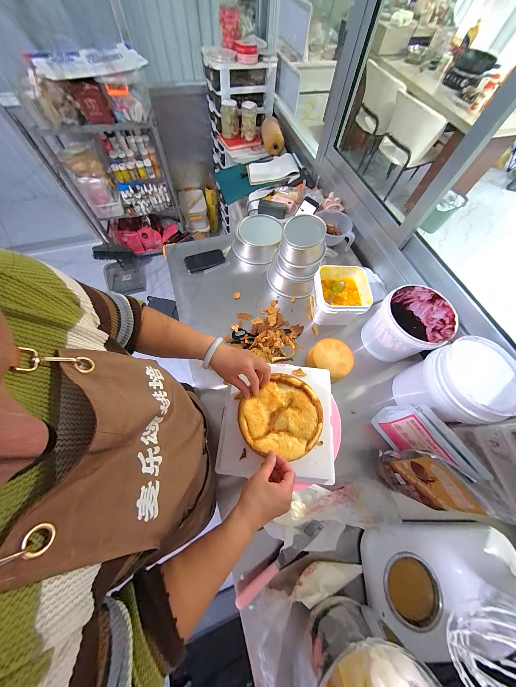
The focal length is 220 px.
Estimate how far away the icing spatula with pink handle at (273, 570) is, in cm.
50.5
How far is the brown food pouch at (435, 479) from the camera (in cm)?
50.7
